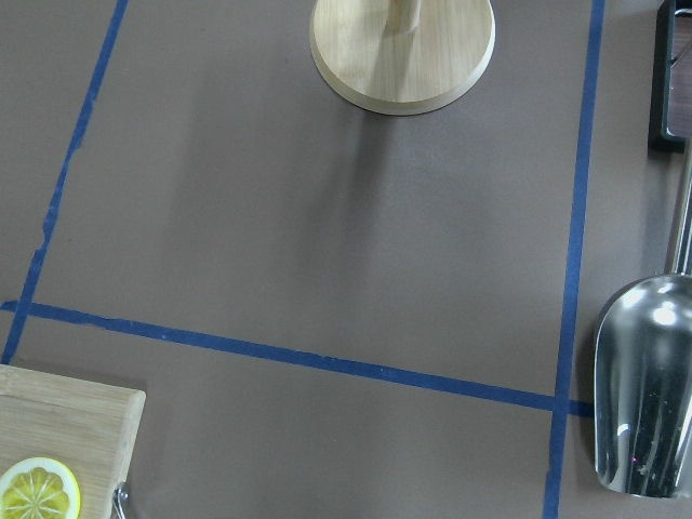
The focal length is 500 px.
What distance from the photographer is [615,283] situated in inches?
14.40

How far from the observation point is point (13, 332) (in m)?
0.375

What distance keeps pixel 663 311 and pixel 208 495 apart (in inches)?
12.97

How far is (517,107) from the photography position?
0.398 metres

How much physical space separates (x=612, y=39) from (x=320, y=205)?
0.276 metres

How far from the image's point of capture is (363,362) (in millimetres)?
361

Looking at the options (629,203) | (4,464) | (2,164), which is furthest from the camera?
(2,164)

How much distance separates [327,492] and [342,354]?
9.4 centimetres

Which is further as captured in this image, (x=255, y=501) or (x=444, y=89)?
(x=444, y=89)

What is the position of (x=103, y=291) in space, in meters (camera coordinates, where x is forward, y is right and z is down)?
(0.379, -0.185, 0.025)

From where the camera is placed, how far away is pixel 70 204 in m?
0.395

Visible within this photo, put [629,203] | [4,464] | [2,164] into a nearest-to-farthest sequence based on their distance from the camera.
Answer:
[4,464] → [629,203] → [2,164]

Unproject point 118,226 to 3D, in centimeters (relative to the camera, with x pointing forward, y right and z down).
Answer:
(39.0, -17.9, -2.4)

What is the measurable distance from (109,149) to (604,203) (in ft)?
1.283

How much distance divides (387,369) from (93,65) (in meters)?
0.350

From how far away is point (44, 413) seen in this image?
348 millimetres

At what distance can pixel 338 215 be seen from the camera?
0.385 m

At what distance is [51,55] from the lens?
425 mm

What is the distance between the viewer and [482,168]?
38.9 cm

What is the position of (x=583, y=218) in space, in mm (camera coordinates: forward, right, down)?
(377, 178, -29)

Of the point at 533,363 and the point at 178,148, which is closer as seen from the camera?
the point at 533,363

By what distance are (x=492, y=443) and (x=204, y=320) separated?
22.3 cm

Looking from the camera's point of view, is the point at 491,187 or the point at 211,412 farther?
the point at 491,187
